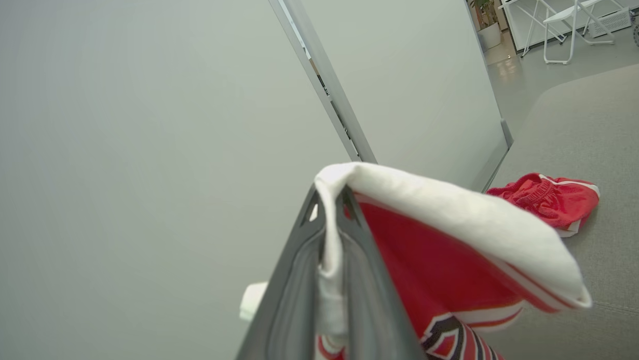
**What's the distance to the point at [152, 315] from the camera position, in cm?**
It's about 43.3 cm away.

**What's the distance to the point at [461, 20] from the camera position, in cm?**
It's about 104.6 cm away.

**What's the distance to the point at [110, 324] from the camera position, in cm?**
It's about 39.8 cm away.

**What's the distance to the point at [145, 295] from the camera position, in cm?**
It's about 43.0 cm away.

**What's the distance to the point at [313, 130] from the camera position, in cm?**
It's about 65.3 cm away.

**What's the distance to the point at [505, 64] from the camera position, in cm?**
It's about 302.6 cm away.

